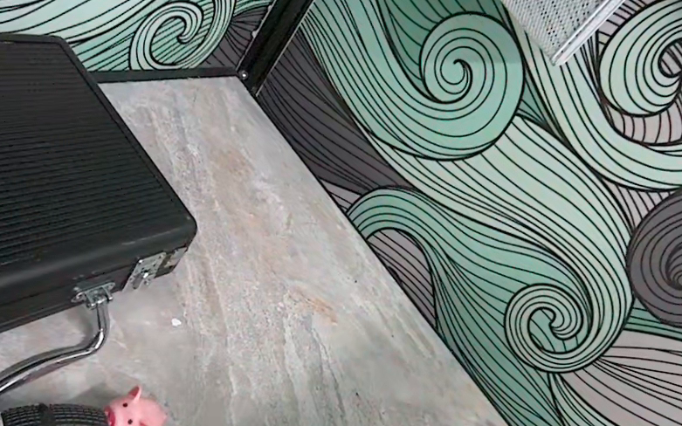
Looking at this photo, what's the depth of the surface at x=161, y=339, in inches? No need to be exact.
18

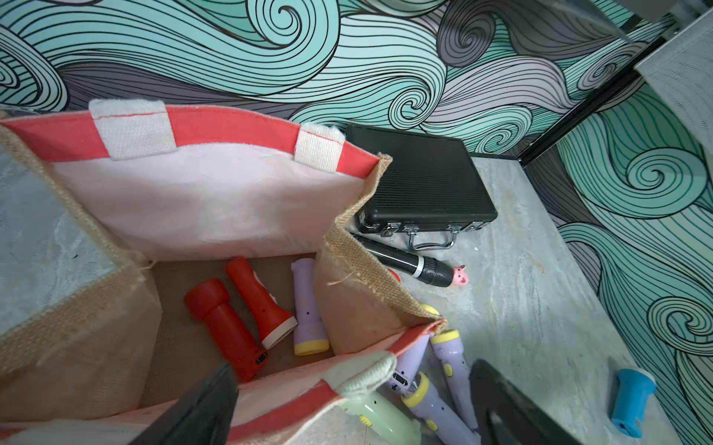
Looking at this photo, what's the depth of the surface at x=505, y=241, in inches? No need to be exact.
23

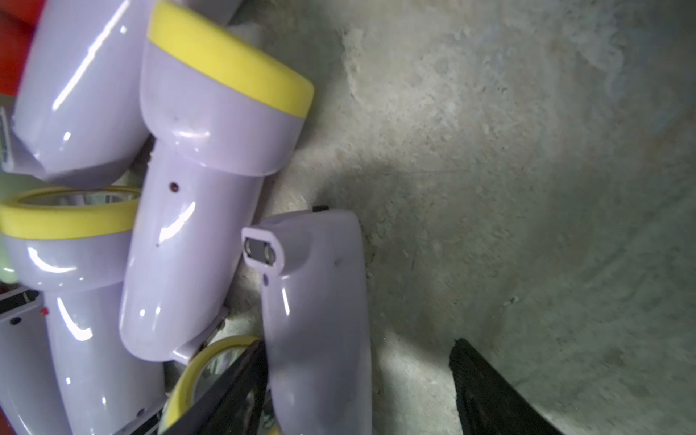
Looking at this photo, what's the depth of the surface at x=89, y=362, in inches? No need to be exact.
4

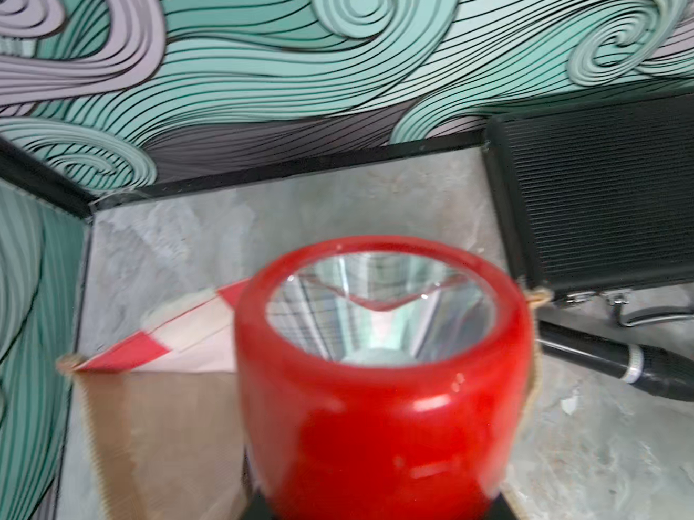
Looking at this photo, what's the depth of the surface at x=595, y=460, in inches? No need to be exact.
13

